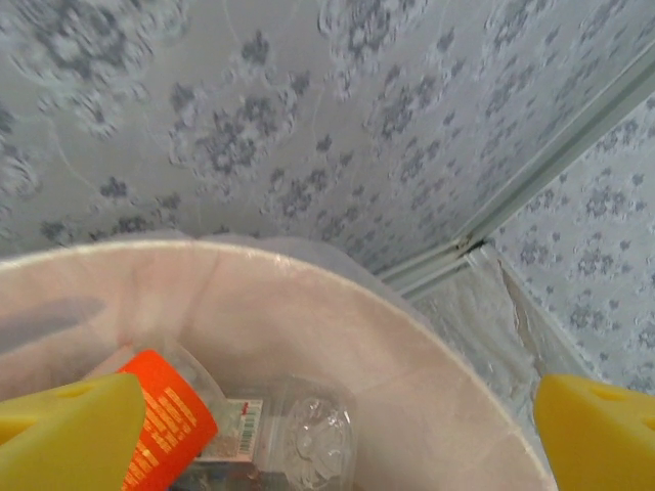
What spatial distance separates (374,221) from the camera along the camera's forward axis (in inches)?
15.72

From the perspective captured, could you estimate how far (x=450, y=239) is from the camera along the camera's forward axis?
659mm

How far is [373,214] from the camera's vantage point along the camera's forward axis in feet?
1.249

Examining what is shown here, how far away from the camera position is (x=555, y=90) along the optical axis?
14.46 inches

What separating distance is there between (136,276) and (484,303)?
20.59 inches

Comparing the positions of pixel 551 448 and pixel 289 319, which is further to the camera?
pixel 289 319

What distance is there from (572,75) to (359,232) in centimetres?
24.1

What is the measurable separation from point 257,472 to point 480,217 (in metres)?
0.543

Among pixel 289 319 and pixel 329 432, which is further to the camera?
pixel 329 432

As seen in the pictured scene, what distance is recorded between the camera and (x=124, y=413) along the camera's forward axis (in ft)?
0.284

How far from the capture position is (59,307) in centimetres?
14.8

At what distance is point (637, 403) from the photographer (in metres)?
0.073

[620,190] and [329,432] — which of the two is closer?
[329,432]

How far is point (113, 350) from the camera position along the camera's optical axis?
182 millimetres

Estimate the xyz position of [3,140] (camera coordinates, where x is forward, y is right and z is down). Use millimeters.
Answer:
(133, -110, -35)

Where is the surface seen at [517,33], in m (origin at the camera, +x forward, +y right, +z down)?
(0.250, 0.116, -0.134)

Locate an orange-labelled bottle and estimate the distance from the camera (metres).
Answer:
[169,419], 0.155 metres

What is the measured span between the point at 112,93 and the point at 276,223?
0.523 ft
